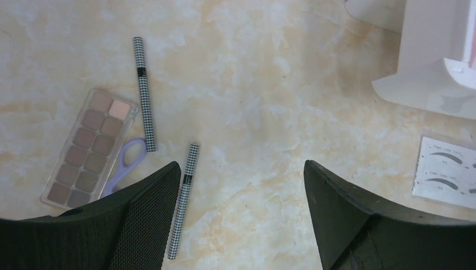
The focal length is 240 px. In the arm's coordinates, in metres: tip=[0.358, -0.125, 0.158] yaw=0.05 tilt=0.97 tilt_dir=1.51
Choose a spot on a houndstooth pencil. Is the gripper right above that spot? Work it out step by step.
Houndstooth pencil: pixel (149, 131)
Where the gripper would land: (223, 162)
Gap right in the image ~ -0.083 m
Gap up in the image ~ 0.033 m
Image right, in the arm's axes = (cos(yaw), sin(yaw)) = (cos(0.05), sin(0.05)) = (0.999, 0.050)
Image up, in the arm's axes = (-sin(yaw), cos(yaw)) = (-0.050, 0.999)
Move = gap right * image right + gap up * image up = -0.083 * (0.999, 0.050) + 0.033 * (-0.050, 0.999) = (-0.085, 0.029) m
Goal = tip + move = (0.358, -0.125) + (-0.085, 0.029) = (0.273, -0.096) m
Length of the move = sqrt((-0.085)**2 + 0.029**2) = 0.090 m
Lined up (within 0.02 m)? 0.090 >= 0.02, so no
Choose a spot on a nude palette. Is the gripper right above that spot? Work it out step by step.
Nude palette: pixel (95, 142)
Where the gripper would land: (223, 162)
Gap right in the image ~ -0.140 m
Gap up in the image ~ 0.021 m
Image right, in the arm's axes = (cos(yaw), sin(yaw)) = (cos(0.05), sin(0.05)) = (0.999, 0.050)
Image up, in the arm's axes = (-sin(yaw), cos(yaw)) = (-0.050, 0.999)
Move = gap right * image right + gap up * image up = -0.140 * (0.999, 0.050) + 0.021 * (-0.050, 0.999) = (-0.141, 0.014) m
Goal = tip + move = (0.358, -0.125) + (-0.141, 0.014) = (0.217, -0.111) m
Length of the move = sqrt((-0.141)**2 + 0.014**2) = 0.142 m
Lined up (within 0.02 m)? 0.142 >= 0.02, so no
